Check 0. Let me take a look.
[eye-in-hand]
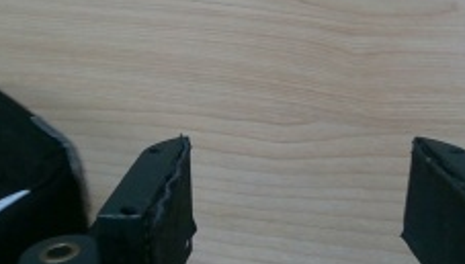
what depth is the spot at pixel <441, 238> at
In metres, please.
0.085 meters
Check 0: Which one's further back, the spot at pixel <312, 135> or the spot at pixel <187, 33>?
The spot at pixel <187, 33>
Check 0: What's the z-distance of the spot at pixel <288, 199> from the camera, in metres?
0.171 meters
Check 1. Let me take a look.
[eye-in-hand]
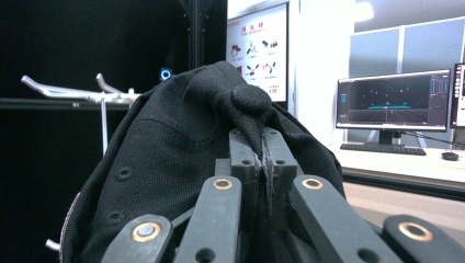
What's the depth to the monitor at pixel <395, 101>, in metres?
1.447 meters
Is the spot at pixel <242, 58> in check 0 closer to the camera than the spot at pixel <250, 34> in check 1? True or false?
True
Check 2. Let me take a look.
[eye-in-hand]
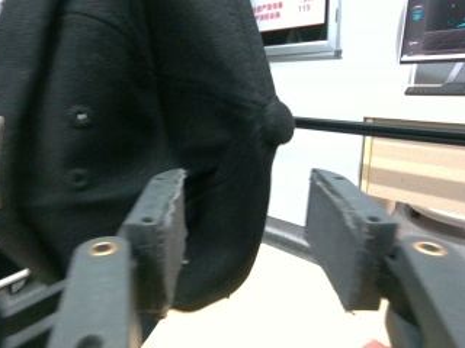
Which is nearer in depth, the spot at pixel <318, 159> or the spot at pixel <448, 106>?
The spot at pixel <448, 106>
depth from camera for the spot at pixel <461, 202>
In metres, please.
1.177 meters
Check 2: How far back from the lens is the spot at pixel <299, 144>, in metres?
1.487 meters
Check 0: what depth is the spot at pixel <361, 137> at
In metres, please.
0.184 meters
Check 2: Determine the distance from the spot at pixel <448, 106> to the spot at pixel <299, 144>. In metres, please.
0.581 meters
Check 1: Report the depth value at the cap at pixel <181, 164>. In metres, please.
0.121 meters
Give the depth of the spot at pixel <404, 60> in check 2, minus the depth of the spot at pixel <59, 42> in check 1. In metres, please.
0.533 meters
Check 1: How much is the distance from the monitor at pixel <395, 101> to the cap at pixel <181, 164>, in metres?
1.687 meters
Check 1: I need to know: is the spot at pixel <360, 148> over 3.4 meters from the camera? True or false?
False
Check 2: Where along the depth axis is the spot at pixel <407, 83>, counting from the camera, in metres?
1.505 meters
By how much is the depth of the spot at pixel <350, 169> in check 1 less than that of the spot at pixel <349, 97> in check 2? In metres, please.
0.490 meters
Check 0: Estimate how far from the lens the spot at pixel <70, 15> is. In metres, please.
0.276 meters
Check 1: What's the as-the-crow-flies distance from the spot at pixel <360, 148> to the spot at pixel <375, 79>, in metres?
0.454 meters
